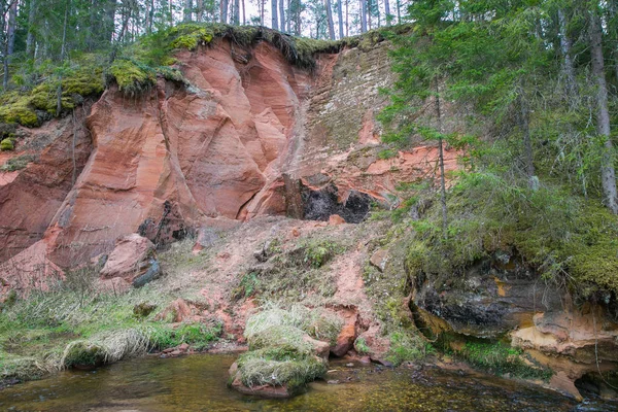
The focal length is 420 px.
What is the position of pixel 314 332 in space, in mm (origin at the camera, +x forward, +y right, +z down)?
(8094, 109, 2433)

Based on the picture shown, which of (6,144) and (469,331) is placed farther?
(6,144)

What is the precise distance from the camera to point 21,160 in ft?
46.5

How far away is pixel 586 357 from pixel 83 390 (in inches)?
286

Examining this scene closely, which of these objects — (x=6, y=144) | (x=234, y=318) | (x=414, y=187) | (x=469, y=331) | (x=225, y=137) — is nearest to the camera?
(x=469, y=331)

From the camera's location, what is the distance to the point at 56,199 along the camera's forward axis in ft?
48.5

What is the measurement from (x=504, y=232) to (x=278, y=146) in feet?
42.6

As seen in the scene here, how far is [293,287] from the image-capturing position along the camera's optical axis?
11.2 meters

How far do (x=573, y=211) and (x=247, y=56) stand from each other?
54.9 ft

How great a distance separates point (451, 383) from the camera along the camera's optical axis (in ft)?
20.5

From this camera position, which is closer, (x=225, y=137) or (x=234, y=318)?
(x=234, y=318)

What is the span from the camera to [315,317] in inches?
342

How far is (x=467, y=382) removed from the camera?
20.6 ft

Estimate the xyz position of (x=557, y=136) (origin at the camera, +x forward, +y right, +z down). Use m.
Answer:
(7.14, 4.23, -1.18)

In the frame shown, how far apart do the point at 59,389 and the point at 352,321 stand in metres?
5.31

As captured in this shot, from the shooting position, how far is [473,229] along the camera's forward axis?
272 inches

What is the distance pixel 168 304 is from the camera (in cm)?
1073

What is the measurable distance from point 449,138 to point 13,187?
13783mm

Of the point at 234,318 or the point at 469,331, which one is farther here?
the point at 234,318

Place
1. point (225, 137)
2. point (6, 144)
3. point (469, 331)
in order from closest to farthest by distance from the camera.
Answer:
point (469, 331) → point (6, 144) → point (225, 137)

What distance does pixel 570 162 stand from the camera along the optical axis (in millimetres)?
6551

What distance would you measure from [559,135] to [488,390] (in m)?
4.12

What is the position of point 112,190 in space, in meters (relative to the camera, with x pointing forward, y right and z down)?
(14.88, -6.95, -0.57)
